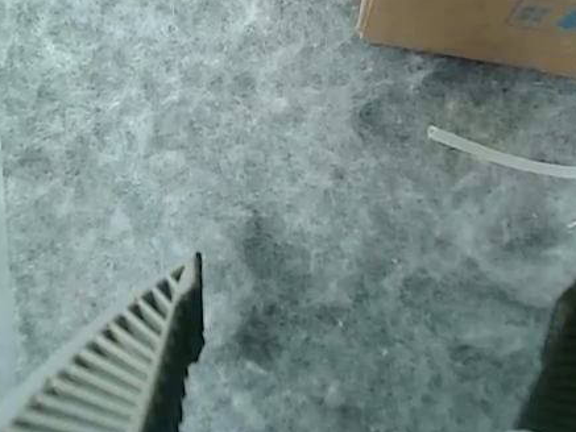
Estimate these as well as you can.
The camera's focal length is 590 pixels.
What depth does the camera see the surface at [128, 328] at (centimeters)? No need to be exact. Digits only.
10

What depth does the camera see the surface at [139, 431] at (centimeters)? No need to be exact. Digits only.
8

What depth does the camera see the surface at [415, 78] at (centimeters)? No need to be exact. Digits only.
15

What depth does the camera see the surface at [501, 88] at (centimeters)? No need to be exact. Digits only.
15

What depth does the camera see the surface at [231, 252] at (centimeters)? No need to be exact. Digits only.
15

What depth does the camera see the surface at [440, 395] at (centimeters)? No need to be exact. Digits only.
14

